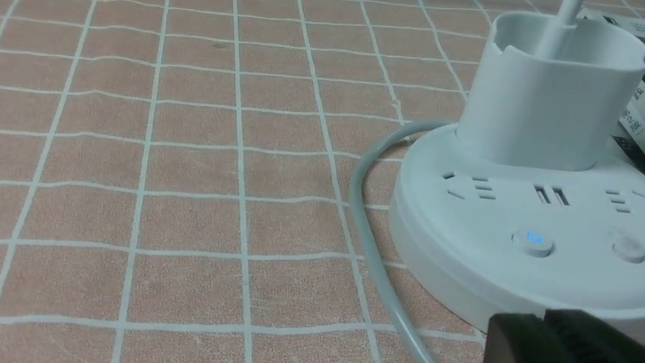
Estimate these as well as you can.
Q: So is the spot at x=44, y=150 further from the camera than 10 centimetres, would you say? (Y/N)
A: Y
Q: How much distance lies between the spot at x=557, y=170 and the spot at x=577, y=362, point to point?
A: They're about 25.0 centimetres apart.
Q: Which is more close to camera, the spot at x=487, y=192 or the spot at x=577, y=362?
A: The spot at x=577, y=362, by the look of it.
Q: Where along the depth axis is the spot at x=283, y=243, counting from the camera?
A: Depth: 31.3 centimetres.
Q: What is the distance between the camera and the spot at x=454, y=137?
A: Estimated at 34.7 centimetres.
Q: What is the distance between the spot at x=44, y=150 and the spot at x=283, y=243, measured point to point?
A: I get 13.3 centimetres.
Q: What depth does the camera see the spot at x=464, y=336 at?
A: The spot at x=464, y=336 sits about 28.7 centimetres away.
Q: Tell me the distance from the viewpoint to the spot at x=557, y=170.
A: It's roughly 33.7 centimetres from the lens.
